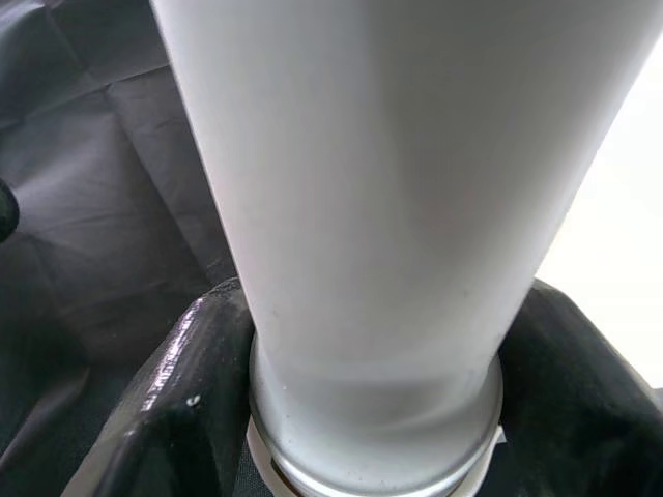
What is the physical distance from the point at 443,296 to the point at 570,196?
0.021 m

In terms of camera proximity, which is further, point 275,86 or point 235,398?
point 235,398

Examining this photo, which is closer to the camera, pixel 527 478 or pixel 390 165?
pixel 390 165

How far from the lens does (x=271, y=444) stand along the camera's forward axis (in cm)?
7.0

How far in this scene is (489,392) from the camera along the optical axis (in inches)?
2.69

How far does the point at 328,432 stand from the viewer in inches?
2.50

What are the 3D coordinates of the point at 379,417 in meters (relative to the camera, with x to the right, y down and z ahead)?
(0.007, 0.025, 0.060)

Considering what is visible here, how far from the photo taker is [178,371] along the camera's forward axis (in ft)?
0.197

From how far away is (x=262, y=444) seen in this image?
73 mm

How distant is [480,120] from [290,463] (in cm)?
5.9

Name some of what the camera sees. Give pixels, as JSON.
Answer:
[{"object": "leg", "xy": [382, 206]}]

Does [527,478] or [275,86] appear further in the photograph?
[527,478]

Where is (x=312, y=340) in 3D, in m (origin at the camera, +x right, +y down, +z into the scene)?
(-0.003, 0.013, 0.056)

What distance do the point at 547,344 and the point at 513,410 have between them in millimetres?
14

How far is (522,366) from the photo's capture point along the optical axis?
0.218 ft

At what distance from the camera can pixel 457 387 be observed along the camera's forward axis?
60 millimetres

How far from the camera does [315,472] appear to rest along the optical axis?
0.215 ft
